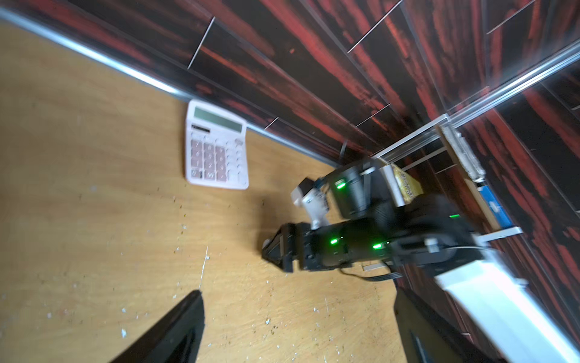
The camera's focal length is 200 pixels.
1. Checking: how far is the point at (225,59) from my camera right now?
approximately 39.4 cm
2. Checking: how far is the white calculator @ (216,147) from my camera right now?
approximately 38.5 cm
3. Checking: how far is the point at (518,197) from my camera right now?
approximately 58.7 cm
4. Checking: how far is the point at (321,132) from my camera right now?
approximately 64.5 cm
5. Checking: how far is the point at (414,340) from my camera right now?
approximately 7.8 cm
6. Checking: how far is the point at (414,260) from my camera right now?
approximately 21.0 cm
